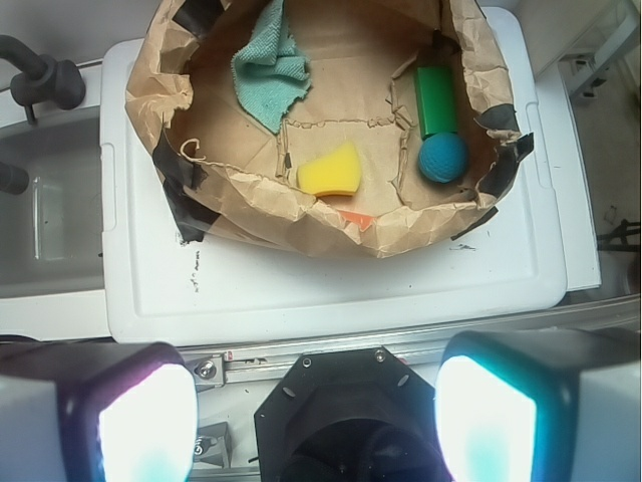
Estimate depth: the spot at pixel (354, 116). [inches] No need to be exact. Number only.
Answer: 12
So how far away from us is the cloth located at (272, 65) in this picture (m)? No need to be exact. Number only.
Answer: 0.29
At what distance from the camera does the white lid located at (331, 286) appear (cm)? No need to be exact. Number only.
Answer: 30
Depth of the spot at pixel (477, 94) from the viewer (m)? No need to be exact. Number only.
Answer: 0.20
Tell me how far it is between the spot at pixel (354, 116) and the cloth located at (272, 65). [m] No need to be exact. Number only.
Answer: 0.09
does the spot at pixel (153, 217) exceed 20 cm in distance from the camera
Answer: yes
